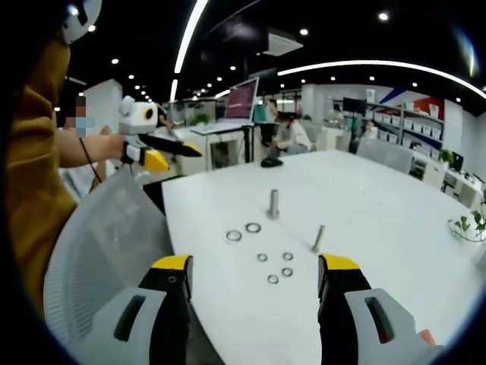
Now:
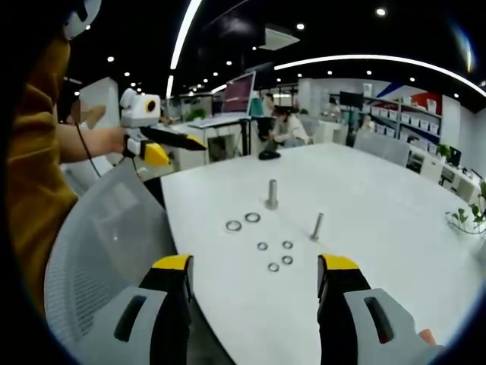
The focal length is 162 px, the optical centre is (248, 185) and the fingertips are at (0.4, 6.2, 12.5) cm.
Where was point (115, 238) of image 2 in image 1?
[116, 244]
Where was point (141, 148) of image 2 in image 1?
[141, 154]
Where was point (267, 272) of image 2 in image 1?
[266, 284]
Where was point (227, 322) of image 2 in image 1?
[225, 333]
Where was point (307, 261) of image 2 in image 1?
[307, 273]
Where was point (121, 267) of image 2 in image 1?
[120, 274]
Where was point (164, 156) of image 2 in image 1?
[163, 162]
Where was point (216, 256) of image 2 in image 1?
[216, 267]
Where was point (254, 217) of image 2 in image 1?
[254, 227]
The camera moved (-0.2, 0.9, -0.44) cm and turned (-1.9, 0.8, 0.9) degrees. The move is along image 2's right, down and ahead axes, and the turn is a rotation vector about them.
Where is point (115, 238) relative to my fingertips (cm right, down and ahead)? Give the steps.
Match in image 1: (116, 244)
Lens distortion: too large to triangulate
Depth ≈ 19.8 cm
Right of the camera ≈ -23.2 cm
Down from the camera ≈ 9.1 cm
Offset = (right, down, depth) − fingertips = (-23.2, 9.1, 19.8) − (0.4, 6.2, 12.5) = (-23.6, 2.9, 7.3) cm
Between the fingers? no
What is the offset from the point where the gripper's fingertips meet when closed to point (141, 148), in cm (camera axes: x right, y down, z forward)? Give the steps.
Match in image 1: (141, 154)
Lens distortion: too large to triangulate
Depth ≈ 20.7 cm
Right of the camera ≈ -16.8 cm
Down from the camera ≈ -5.8 cm
Offset = (right, down, depth) − fingertips = (-16.8, -5.8, 20.7) − (0.4, 6.2, 12.5) = (-17.2, -12.0, 8.2) cm
Between the fingers? no
